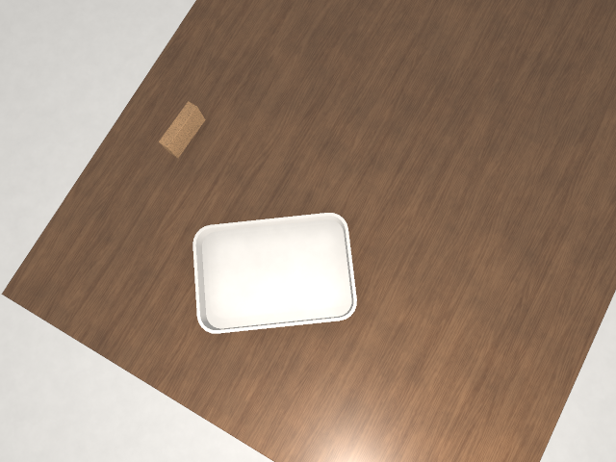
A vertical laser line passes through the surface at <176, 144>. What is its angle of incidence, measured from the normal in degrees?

89

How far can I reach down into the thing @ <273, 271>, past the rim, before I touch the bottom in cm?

4.2

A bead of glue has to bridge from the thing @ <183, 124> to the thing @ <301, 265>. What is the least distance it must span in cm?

17.0

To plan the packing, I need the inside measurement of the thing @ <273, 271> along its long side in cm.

28.5

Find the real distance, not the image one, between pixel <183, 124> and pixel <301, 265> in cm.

36.0

